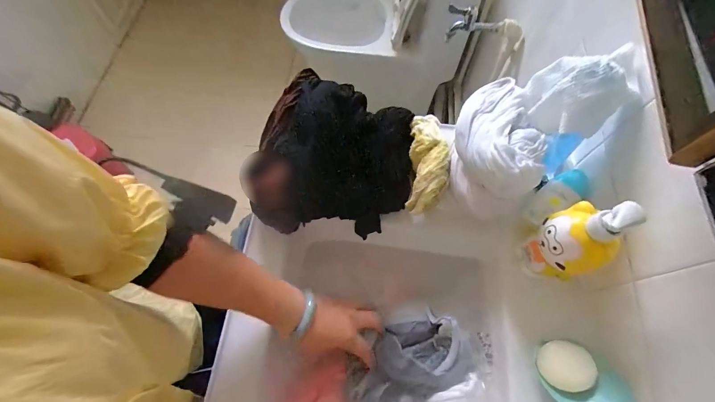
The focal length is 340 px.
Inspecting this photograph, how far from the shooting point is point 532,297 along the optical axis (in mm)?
496

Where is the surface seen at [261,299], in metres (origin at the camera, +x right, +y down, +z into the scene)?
(-0.109, 0.113, 0.387)

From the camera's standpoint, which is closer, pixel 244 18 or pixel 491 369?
pixel 491 369

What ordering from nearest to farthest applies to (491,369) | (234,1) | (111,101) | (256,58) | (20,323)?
1. (20,323)
2. (491,369)
3. (234,1)
4. (256,58)
5. (111,101)

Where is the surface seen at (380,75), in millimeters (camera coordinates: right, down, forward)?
(89, -485, 1307)

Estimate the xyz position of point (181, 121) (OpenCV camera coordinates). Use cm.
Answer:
(-88.2, -39.7, 169.5)

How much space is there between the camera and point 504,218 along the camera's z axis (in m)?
0.495

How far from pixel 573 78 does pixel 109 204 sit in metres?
0.489

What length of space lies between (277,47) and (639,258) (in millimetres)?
1294

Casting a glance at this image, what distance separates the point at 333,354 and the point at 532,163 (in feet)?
1.262

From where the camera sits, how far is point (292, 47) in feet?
4.174

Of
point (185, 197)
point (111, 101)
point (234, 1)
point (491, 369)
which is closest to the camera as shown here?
point (185, 197)

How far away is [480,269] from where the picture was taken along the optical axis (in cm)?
52.7

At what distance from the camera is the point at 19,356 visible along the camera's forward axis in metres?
0.192

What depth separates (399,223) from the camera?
0.530 metres

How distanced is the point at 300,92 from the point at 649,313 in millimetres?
524

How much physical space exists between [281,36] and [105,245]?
3.849 ft

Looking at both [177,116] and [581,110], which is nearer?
[581,110]

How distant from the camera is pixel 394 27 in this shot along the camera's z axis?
1.195 meters

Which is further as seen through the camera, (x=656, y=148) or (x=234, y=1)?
(x=234, y=1)

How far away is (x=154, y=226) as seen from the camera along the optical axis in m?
0.303

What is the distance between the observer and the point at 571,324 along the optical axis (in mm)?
460

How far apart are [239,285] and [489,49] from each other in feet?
3.782
